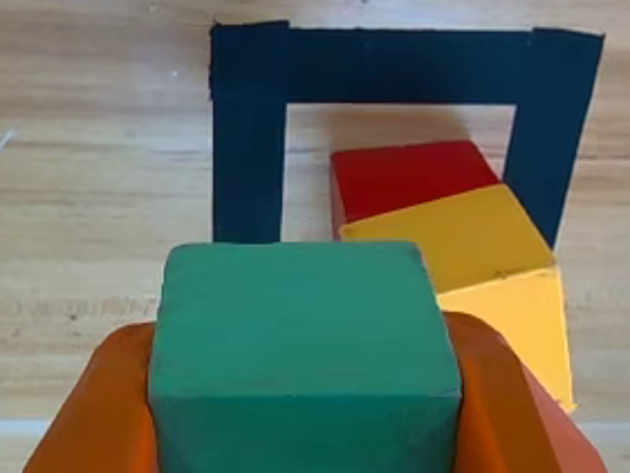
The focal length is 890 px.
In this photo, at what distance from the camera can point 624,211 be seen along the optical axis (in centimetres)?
26.6

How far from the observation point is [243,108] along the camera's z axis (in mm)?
240

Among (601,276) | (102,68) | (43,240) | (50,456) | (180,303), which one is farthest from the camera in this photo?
(601,276)

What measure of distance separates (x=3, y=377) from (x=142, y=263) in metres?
0.062

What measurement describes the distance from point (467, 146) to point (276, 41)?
0.059 m

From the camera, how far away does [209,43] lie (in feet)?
0.757

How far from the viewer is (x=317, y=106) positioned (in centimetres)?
24.1

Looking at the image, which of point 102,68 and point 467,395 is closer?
point 467,395

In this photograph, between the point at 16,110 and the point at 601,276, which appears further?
the point at 601,276

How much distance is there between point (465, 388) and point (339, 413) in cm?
1.7

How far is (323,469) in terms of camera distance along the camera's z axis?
0.118 meters

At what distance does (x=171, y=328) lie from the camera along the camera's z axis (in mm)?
122

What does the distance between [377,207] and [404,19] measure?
0.171 feet

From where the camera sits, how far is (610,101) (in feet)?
0.819

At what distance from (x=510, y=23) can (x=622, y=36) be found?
1.20 inches

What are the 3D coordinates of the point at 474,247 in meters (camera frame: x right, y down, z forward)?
(0.033, 0.003, 0.190)

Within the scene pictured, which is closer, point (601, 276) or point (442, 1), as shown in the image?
point (442, 1)

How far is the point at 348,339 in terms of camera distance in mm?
121

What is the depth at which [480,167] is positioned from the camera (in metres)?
0.233

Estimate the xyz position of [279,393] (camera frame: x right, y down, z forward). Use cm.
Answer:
(-0.5, 2.0, 11.3)

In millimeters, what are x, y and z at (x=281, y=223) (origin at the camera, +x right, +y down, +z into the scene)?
(-10, -4, 256)

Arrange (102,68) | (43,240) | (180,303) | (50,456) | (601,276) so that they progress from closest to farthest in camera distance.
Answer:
(50,456) < (180,303) < (102,68) < (43,240) < (601,276)

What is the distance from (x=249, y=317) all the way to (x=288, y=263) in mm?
14
